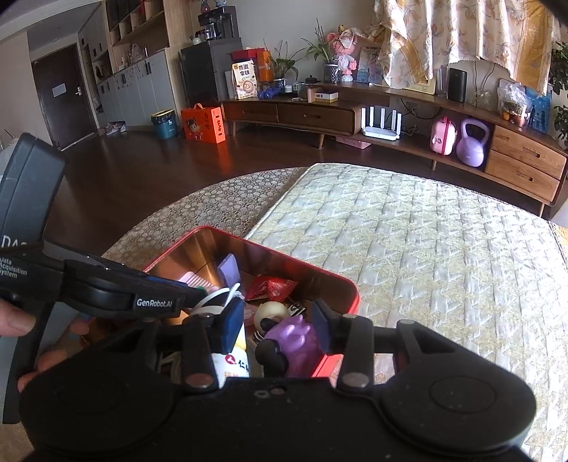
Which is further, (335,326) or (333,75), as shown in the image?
(333,75)

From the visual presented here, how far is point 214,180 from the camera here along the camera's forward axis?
1593 mm

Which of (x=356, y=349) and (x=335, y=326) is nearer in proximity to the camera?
(x=356, y=349)

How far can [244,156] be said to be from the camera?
1.798 metres

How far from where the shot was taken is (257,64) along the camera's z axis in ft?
5.997

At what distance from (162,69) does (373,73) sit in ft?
6.799

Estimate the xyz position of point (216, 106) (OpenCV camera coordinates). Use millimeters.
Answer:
(-527, -1162, 2004)

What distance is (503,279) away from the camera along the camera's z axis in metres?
0.245

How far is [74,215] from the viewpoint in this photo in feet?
5.135

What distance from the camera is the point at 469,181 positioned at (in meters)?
1.239

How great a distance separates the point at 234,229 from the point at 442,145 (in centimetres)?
139.2

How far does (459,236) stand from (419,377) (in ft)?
1.135

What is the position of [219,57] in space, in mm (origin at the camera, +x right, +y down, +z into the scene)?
(-487, -1525, 1761)

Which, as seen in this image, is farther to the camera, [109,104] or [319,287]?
[109,104]

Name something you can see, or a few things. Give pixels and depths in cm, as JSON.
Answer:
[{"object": "wooden sideboard", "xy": [390, 117], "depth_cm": 145.5}, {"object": "red tin box", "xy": [340, 280], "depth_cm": 20.6}]

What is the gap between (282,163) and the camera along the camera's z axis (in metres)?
1.652

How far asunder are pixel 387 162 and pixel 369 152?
0.623ft

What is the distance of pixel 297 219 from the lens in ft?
1.223
